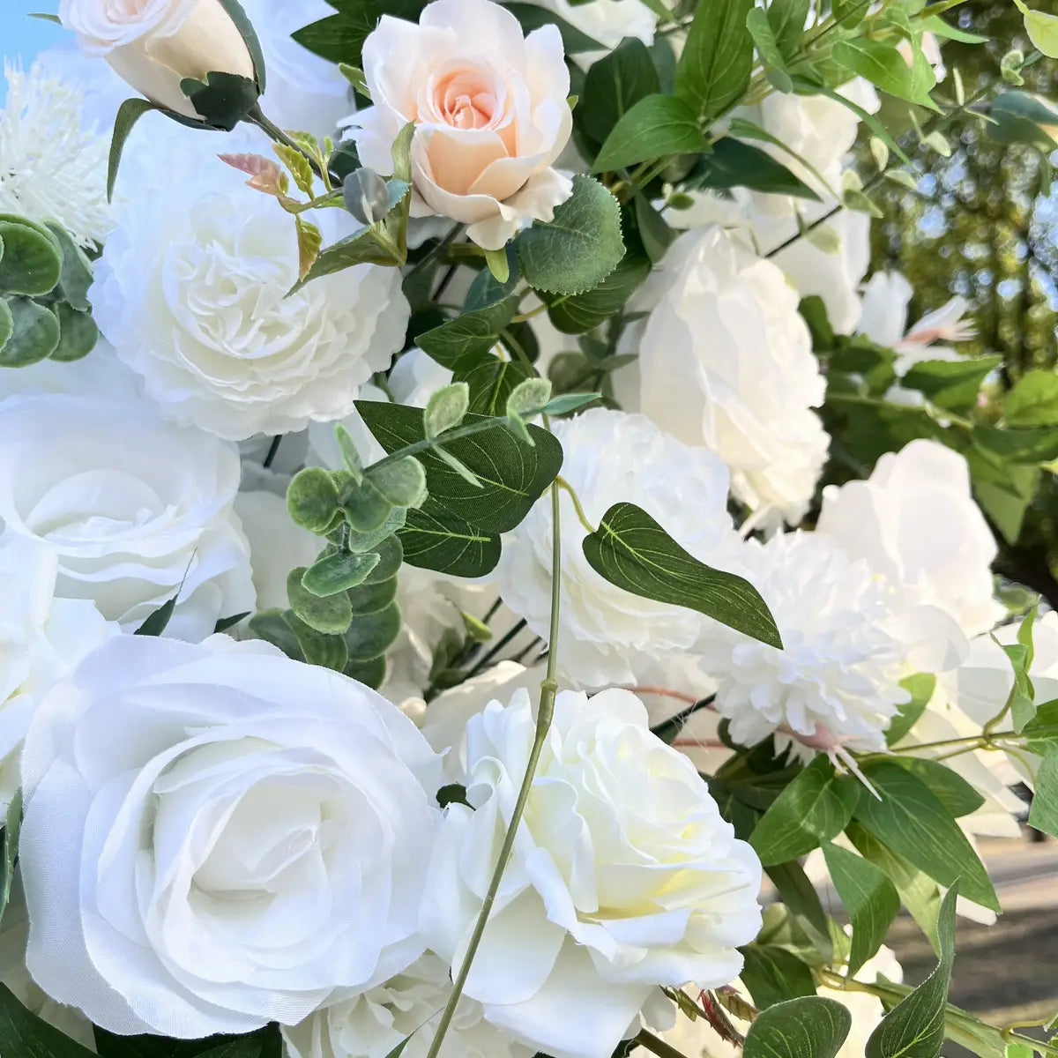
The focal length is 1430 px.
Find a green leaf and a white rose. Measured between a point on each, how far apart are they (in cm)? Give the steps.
Green leaf: at (483, 458), depth ≈ 38.0 cm
White rose: at (219, 836), depth ≈ 35.4 cm
Difference across the image ≈ 11.5 cm
Depth difference = 38.0 - 35.4 = 2.6 cm
Distance = √(difference across the image² + depth difference²) = √(11.5² + 2.6²) = 11.8 cm
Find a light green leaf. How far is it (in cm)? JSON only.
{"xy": [674, 573], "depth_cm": 39.4}
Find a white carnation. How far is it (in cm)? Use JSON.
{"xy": [238, 302], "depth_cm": 42.4}
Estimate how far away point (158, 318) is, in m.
0.42
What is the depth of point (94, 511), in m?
0.42
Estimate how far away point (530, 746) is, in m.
0.36
